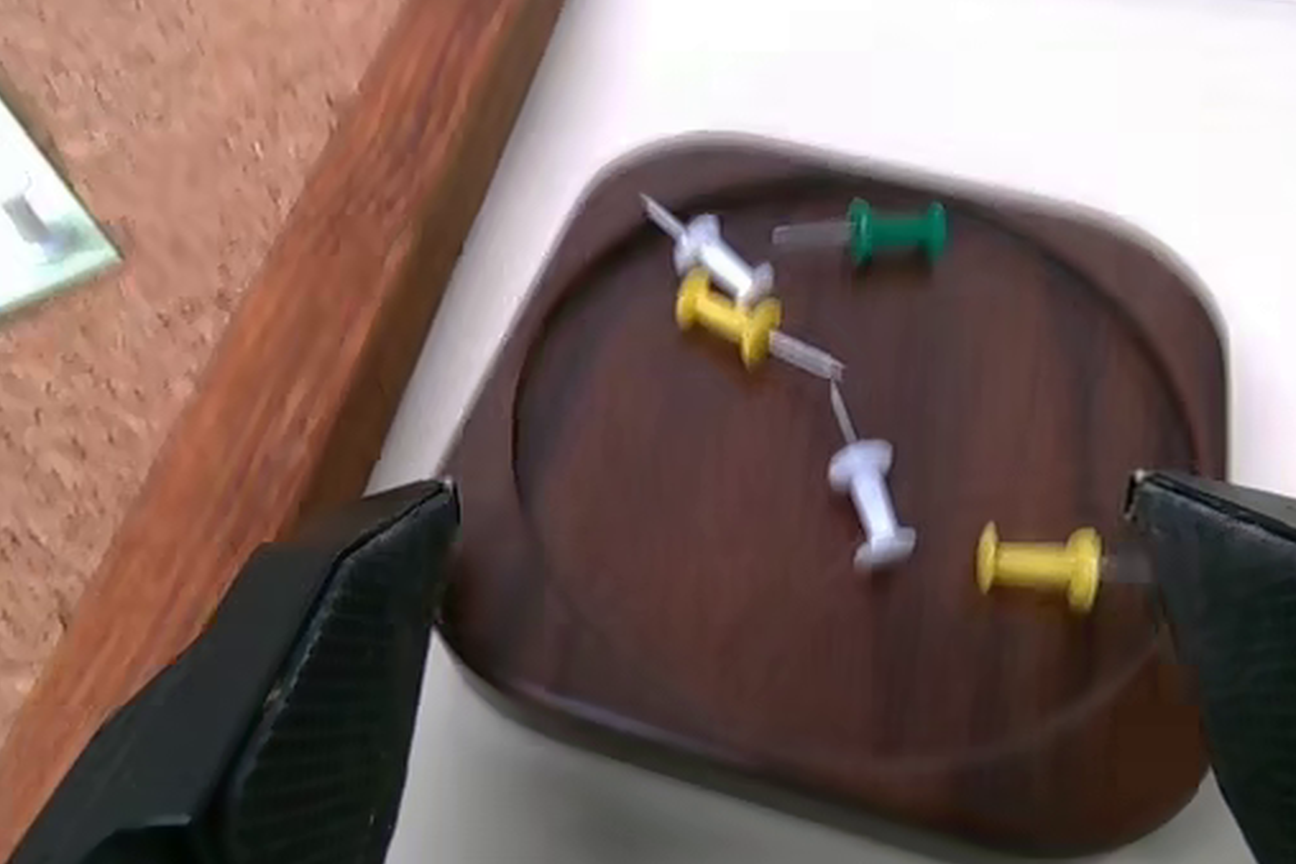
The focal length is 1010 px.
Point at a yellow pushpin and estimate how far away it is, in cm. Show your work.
Position in the image: (699, 305)
Edge pixels: (682, 286), (838, 379)
Span in the image = sqrt((838 - 682)^2 + (379 - 286)^2) = 182 px
True span: about 2.4 cm
Depth = focal length * true span / span in the image = 1010 * 2.4 / 182 = 13.3 cm
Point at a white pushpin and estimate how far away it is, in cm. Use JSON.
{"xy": [699, 246], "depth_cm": 13.6}
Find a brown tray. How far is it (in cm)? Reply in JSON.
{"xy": [660, 596], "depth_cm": 11.2}
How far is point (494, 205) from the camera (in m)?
0.158
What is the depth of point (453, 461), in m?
0.120
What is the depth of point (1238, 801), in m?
0.084
